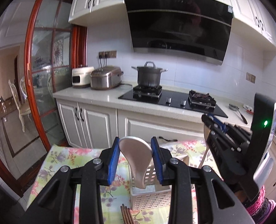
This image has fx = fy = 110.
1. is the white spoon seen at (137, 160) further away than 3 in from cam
yes
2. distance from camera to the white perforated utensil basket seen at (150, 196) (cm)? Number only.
16.7
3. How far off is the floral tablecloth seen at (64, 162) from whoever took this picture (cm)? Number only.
34.0
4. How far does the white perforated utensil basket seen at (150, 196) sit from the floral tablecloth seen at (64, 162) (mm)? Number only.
365
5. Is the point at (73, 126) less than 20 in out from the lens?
no
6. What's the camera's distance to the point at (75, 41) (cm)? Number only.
109.3
